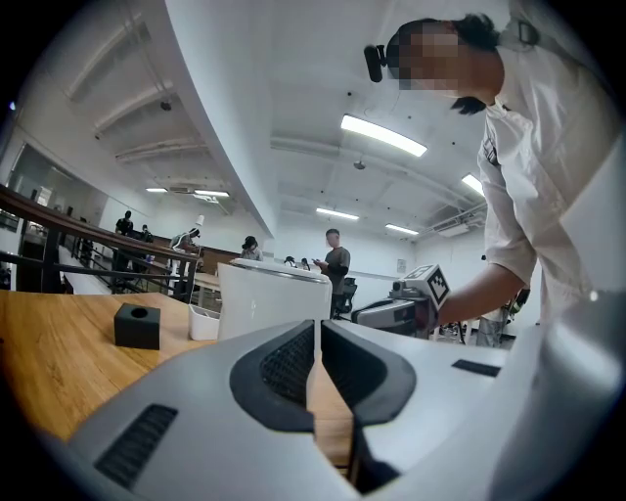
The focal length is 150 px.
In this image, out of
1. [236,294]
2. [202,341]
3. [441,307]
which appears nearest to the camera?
[236,294]

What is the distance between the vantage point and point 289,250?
5.006 meters

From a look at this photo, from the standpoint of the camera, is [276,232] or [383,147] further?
[276,232]

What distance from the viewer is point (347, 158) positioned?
2.757 metres

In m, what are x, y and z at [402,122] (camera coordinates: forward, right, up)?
(1.840, 1.499, 2.180)

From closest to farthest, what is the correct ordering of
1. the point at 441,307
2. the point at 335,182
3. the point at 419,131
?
the point at 441,307
the point at 419,131
the point at 335,182

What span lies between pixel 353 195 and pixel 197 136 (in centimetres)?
416.8

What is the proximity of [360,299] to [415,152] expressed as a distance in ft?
15.487

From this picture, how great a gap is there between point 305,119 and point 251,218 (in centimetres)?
386.4

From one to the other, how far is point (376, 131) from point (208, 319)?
7.529 ft

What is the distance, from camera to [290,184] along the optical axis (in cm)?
402.1

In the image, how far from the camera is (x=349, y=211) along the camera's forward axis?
4664 millimetres

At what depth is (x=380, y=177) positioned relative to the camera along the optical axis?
10.332 ft

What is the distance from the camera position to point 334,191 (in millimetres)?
4011

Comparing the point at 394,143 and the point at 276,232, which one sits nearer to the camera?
the point at 394,143

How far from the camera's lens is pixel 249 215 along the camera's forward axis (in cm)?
513.2

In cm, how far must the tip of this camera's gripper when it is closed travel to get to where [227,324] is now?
10.5

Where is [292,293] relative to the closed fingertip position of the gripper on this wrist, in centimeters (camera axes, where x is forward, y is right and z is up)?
(2.7, -2.9, 1.2)

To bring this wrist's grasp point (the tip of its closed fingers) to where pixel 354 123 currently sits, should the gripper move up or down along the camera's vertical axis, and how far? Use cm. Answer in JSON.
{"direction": "up", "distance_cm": 159.2}

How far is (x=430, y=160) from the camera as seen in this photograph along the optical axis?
2.355 metres

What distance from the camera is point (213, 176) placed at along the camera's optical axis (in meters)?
3.675

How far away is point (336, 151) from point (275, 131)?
129.8 cm

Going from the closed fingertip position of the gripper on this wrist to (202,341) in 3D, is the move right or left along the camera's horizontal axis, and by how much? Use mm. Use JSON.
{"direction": "left", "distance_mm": 340}

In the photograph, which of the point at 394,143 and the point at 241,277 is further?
the point at 394,143

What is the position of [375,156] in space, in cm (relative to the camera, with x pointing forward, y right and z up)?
(264.8, 124.9, 195.0)

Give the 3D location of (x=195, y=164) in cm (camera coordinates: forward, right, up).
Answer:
(315.6, -338.8, 240.6)

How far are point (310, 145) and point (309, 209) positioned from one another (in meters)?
2.676
